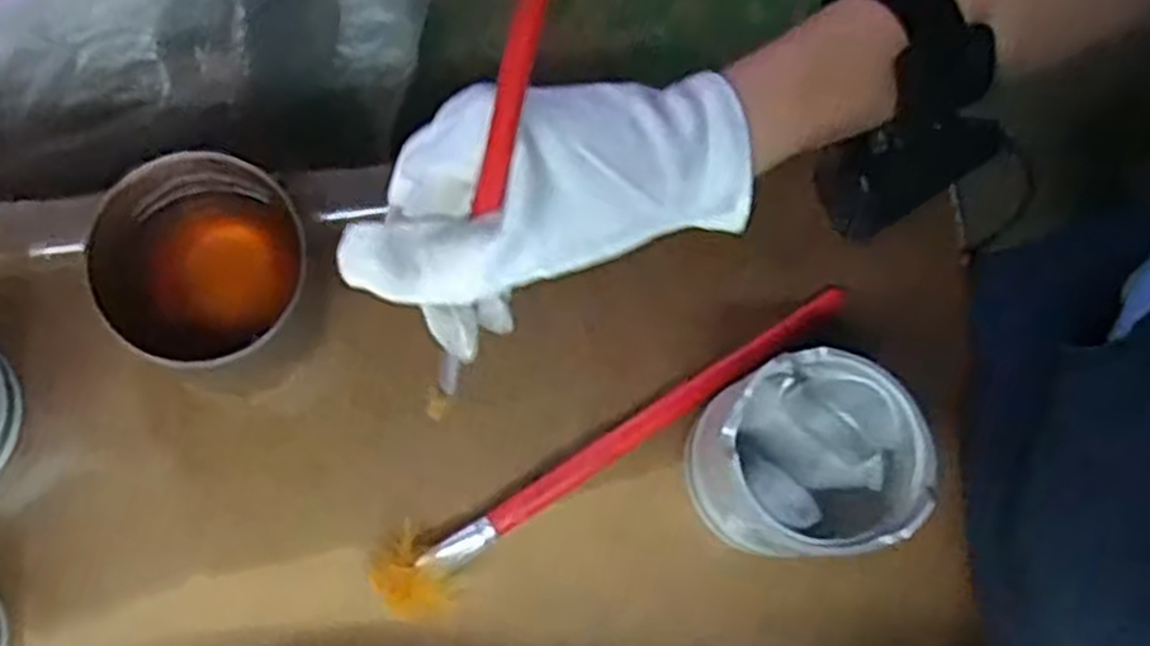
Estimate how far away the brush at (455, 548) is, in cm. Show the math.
Edge pixels: (373, 588), (844, 303)
Real size across the line of sight ≈ 28.0 cm
Size in the image = sqrt((844 - 373)^2 + (588 - 303)^2) = 551 px
Focal length ≈ 970 px
Distance = focal length * real size / size in the image = 970 * 28.0 / 551 = 49.3 cm
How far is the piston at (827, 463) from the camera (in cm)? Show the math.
Edge pixels: (685, 454), (939, 455)
Real size across the line of sight ≈ 12.1 cm
Size in the image = sqrt((939 - 685)^2 + (455 - 454)^2) = 254 px
Distance = focal length * real size / size in the image = 970 * 12.1 / 254 = 46.2 cm
